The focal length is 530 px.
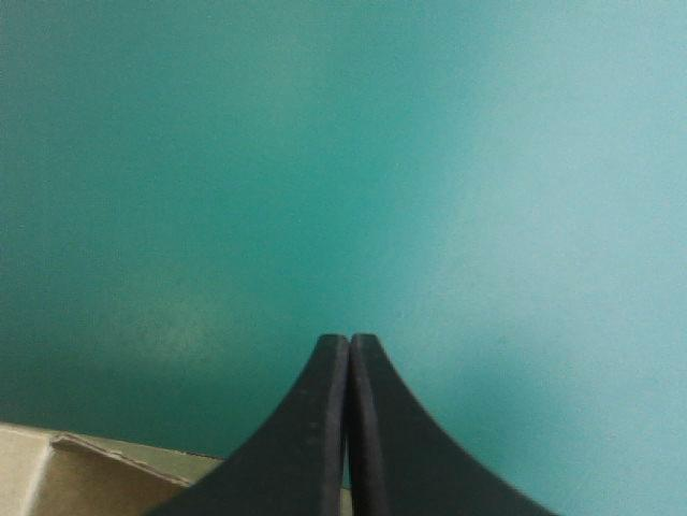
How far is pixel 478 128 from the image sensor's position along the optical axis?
0.293m

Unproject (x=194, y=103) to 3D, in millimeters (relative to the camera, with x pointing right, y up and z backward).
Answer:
(-89, 78, -321)

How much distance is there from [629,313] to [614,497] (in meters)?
0.085

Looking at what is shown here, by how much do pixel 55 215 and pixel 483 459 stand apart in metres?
0.272

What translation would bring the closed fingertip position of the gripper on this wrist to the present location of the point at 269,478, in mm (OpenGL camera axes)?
(-10, 2, 56)

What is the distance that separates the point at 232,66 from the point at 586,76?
0.203 metres

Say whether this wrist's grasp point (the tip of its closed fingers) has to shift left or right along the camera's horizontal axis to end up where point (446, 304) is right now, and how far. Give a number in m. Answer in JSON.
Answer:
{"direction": "right", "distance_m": 0.054}

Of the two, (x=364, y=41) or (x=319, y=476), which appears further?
(x=364, y=41)

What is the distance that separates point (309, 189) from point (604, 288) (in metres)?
0.164

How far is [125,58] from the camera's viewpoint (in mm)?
332

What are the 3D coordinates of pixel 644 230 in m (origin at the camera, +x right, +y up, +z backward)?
(0.147, 0.001, -0.260)

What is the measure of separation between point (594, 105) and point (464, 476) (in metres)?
0.257

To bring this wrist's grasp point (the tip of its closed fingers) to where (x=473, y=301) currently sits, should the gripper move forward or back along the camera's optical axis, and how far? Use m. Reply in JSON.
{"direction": "forward", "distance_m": 0.158}

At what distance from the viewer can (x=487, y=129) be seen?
29.1 cm

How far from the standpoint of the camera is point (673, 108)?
265 millimetres

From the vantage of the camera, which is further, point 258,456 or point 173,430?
point 173,430

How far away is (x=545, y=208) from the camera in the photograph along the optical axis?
27.5cm

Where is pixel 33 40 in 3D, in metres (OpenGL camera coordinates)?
(-0.199, 0.124, -0.345)

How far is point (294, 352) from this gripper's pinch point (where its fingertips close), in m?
0.171

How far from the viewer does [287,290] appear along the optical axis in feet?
0.973

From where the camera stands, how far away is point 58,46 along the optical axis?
0.341m

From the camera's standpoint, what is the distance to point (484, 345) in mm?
275

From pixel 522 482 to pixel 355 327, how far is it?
0.110m

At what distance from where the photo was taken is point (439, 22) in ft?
1.015

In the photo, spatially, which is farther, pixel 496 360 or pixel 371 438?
pixel 496 360
